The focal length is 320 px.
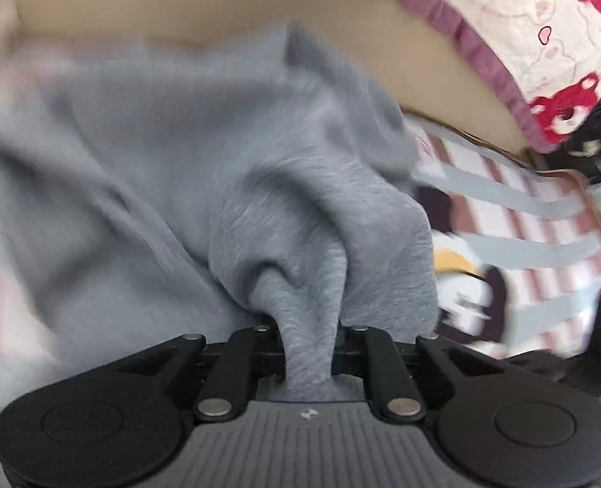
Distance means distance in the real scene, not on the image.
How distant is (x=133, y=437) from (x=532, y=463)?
0.079 meters

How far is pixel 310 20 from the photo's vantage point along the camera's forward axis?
35.9 centimetres

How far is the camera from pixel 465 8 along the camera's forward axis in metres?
0.329

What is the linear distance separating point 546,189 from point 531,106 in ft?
1.186

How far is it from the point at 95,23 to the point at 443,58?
521 millimetres

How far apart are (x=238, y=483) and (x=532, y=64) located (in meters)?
0.675

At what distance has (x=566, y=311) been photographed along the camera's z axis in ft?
2.031

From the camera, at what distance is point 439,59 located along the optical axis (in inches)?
16.77

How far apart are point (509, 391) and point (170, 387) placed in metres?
0.084

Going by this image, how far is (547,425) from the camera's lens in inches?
1.78

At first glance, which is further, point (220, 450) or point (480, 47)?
point (480, 47)

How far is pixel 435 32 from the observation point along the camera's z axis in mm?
377

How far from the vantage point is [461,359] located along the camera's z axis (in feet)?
0.273

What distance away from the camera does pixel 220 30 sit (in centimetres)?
35.2

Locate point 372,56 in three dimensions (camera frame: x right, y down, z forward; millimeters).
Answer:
(106, -284, 419)

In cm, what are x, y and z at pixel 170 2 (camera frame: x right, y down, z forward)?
(-16.6, -30.6, 29.6)

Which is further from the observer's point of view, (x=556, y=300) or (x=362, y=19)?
(x=556, y=300)

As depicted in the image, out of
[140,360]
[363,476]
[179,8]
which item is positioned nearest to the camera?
[363,476]

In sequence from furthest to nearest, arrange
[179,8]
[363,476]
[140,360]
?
1. [179,8]
2. [140,360]
3. [363,476]

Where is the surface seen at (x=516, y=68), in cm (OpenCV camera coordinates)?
(38.2, -32.1, 41.7)

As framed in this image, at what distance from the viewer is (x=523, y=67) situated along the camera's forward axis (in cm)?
41.3

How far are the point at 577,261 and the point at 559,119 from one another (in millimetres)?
408

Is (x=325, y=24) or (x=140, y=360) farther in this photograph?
(x=325, y=24)
